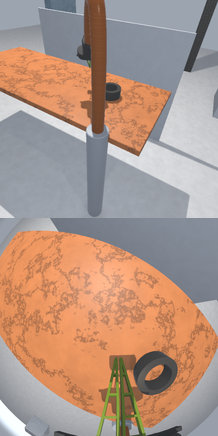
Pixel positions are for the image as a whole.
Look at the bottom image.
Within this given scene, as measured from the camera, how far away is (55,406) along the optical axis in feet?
3.300

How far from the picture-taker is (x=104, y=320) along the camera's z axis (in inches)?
9.29

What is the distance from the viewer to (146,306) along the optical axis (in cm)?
23.1

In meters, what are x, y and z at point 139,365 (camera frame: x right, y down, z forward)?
(0.074, 0.092, 0.217)

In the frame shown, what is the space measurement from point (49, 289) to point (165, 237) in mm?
518

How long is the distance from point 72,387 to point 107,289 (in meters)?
0.303

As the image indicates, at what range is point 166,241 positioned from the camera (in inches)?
10.91

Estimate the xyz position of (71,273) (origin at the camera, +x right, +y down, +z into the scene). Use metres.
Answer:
(-0.102, -0.147, 0.230)

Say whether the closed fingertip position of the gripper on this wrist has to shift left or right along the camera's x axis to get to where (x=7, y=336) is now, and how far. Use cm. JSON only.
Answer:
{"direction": "left", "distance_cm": 43.9}

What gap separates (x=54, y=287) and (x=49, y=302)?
45mm

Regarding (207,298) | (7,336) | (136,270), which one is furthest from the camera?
(207,298)

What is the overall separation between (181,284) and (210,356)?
478 mm

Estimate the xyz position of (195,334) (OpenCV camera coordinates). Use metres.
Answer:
(0.277, 0.023, 0.230)

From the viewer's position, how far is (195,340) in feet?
0.760

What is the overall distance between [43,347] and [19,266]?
357mm

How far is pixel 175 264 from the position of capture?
14.94 inches

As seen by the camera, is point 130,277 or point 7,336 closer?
point 130,277

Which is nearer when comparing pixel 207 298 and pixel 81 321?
pixel 81 321

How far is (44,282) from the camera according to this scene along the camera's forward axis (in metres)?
0.233

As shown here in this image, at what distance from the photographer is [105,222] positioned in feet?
1.060

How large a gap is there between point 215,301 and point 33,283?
1974 mm

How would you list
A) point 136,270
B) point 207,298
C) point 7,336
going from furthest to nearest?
point 207,298 → point 7,336 → point 136,270

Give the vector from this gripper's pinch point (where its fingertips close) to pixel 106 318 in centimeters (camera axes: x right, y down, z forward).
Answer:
(-1.9, -6.2, 11.1)

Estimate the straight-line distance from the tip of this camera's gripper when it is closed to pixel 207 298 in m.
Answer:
0.698

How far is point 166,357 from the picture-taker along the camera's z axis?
0.190 m

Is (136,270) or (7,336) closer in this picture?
(136,270)
